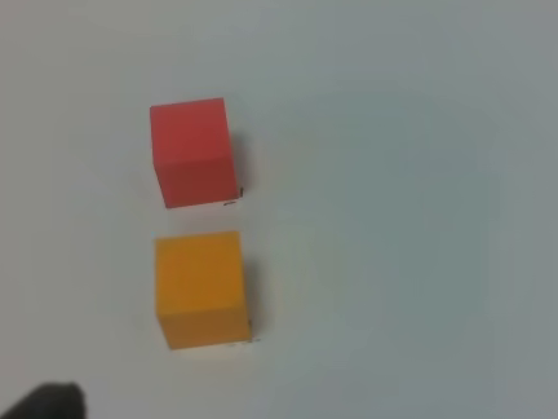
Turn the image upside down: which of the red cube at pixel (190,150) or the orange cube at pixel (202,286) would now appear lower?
The red cube.

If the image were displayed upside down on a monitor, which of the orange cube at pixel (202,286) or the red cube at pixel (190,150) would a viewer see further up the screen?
The orange cube.

